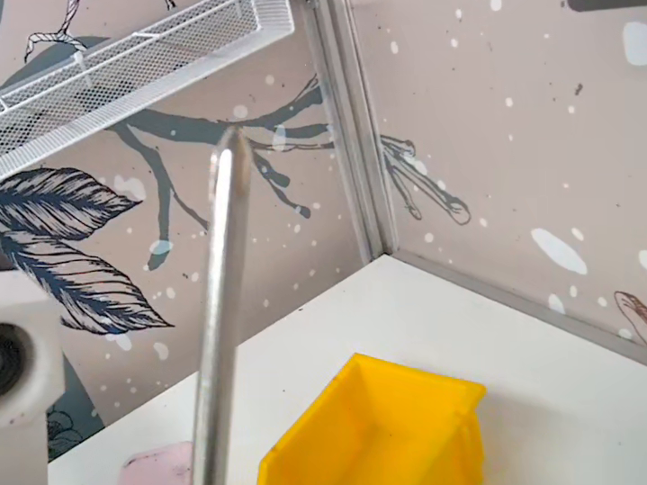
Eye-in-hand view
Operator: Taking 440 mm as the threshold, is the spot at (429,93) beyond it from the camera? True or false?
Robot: True.
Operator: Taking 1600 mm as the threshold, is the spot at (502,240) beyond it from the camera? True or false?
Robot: False.
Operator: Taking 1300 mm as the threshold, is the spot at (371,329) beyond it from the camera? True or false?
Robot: False.
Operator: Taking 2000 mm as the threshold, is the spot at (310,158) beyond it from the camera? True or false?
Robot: False.
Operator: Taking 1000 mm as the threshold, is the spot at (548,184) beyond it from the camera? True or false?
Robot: False.
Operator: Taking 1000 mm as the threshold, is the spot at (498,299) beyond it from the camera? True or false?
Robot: False.
